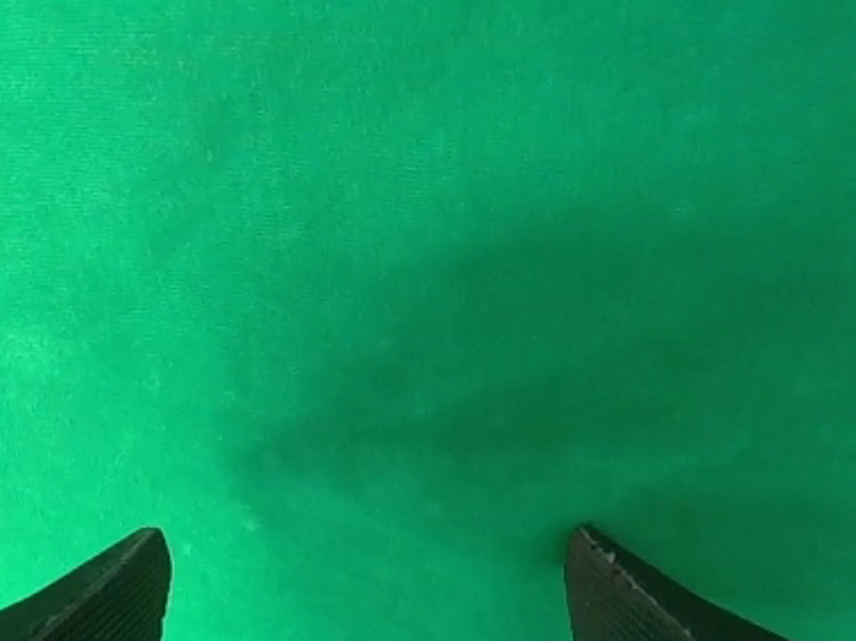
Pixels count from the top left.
- How much does the wrist need to advance for the fingertips to be even with the green cloth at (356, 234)?
- 3.1 centimeters more.
